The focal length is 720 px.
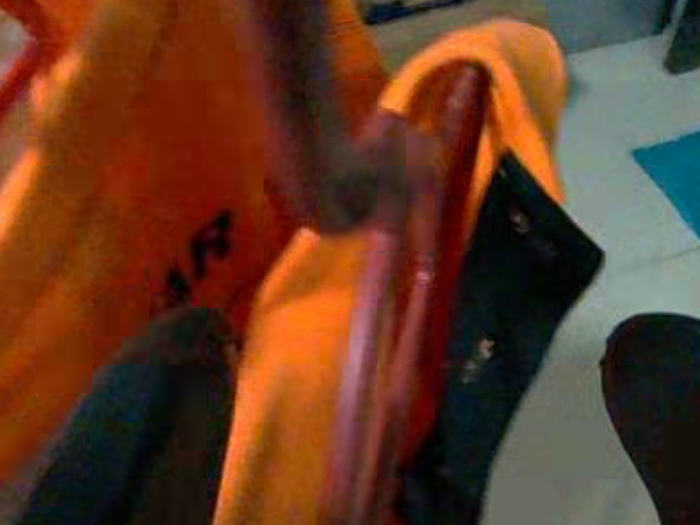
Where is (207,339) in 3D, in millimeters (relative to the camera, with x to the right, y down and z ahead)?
(-18, 10, 90)

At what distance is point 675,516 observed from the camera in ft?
0.275

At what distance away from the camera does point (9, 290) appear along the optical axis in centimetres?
15.7

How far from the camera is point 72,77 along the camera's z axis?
0.571 feet

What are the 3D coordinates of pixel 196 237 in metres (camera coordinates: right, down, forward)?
(-0.053, -0.008, 0.250)

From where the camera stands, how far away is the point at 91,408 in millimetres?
72

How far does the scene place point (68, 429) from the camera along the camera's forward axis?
2.77 inches

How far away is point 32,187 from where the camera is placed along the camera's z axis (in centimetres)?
16.4

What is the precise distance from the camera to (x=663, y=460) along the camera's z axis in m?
0.086

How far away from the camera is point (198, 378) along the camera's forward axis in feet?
0.269

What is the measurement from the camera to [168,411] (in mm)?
72

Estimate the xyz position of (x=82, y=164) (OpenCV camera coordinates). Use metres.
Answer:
(-0.065, -0.024, 0.177)
